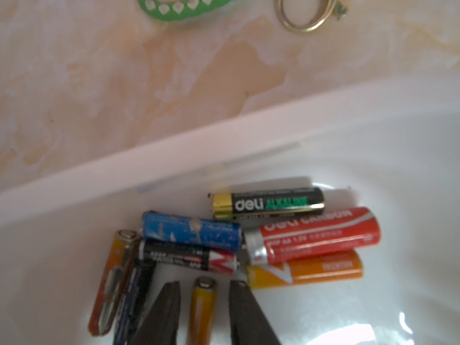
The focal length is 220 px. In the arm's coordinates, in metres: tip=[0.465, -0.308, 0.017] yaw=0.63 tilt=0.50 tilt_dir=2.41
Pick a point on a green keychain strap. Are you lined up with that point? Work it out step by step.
Green keychain strap: pixel (176, 10)
Going straight down, the gripper lands at: (202, 293)
Gap right in the image ≈ -0.010 m
Gap up in the image ≈ 0.116 m
Image right, in the arm's axes = (cos(yaw), sin(yaw)) = (cos(0.63), sin(0.63)) = (0.808, 0.589)
Image up, in the arm's axes = (-sin(yaw), cos(yaw)) = (-0.589, 0.808)
Move = gap right × image right + gap up × image up = -0.010 × (0.808, 0.589) + 0.116 × (-0.589, 0.808) = (-0.076, 0.088) m
Goal = tip + move = (0.465, -0.308) + (-0.076, 0.088) = (0.389, -0.220) m
Distance to move = √((-0.076)² + 0.088²) = 0.116 m
Lined up (within 0.02 m)? 0.116 ≥ 0.02, so no
